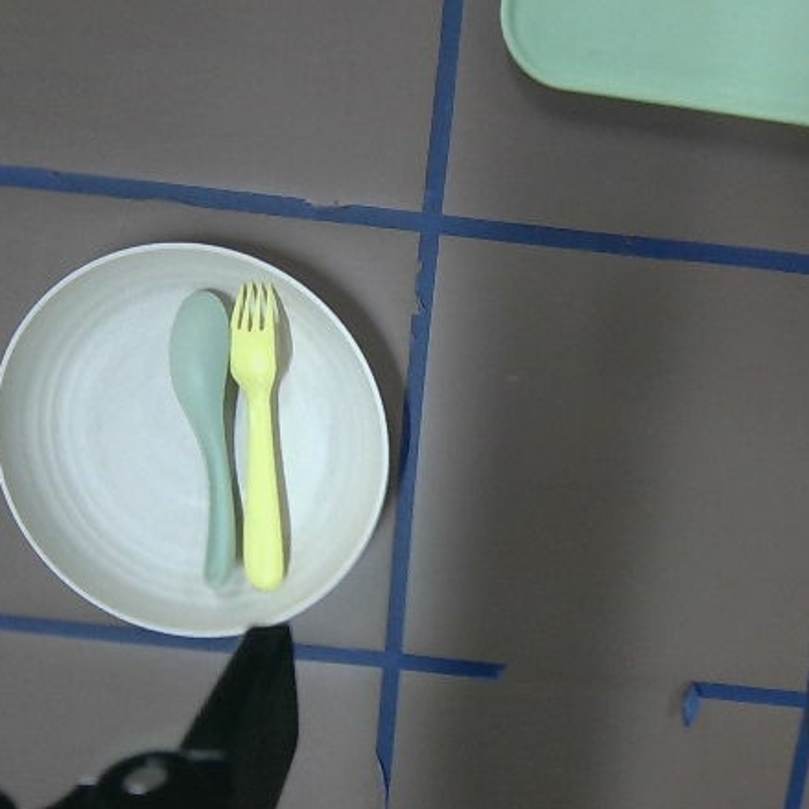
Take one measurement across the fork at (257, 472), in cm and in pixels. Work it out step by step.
Real size: about 16.0 cm
Opposite edges: (252, 284), (261, 588)
Apparent size = sqrt((261 - 252)^2 + (588 - 284)^2) = 304 px
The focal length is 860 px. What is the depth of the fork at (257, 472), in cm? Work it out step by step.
Depth = focal length * real size / apparent size = 860 * 16.0 / 304 = 45.3 cm
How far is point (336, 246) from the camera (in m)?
0.44
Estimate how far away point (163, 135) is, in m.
0.43
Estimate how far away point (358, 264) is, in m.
0.44
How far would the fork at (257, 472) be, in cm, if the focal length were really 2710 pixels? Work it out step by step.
Depth = focal length * real size / apparent size = 2710 * 16.0 / 304 = 142.6 cm
